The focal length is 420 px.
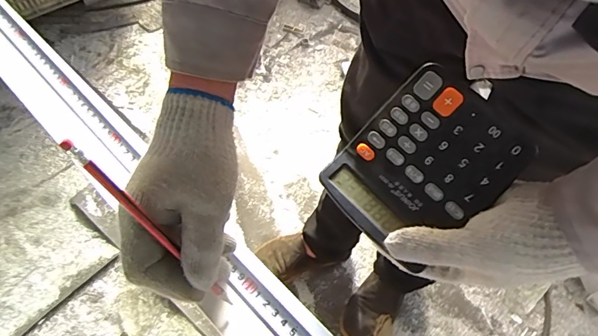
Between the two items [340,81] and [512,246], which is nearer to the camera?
[512,246]

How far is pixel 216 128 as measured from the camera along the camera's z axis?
0.302 metres

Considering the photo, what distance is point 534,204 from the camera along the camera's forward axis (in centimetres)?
30.0

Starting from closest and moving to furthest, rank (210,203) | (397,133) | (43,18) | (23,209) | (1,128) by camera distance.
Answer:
1. (210,203)
2. (397,133)
3. (23,209)
4. (1,128)
5. (43,18)

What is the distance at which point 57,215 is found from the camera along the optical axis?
1065mm

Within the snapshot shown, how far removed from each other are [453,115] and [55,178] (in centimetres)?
111.1

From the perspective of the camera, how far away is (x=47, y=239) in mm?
1030

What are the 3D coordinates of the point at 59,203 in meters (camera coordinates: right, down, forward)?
(-0.620, 0.093, 1.082)

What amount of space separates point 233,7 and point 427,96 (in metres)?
0.174

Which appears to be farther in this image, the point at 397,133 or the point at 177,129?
the point at 397,133

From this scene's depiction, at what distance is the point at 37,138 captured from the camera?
1.220 metres

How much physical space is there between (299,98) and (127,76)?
1.830 ft

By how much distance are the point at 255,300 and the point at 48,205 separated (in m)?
0.962

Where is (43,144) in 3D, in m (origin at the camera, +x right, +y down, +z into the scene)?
(-0.741, -0.068, 1.209)

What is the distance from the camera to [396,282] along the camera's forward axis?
0.961 m

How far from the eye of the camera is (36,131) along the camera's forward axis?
4.034 feet

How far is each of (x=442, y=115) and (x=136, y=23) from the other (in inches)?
53.93

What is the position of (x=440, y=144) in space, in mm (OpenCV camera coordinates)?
(118, -19, 347)

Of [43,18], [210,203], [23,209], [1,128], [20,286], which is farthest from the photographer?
[43,18]

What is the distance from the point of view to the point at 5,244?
40.02 inches

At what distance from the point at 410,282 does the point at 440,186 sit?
0.682 meters

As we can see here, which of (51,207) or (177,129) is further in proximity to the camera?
(51,207)

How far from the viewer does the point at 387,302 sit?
0.948 metres
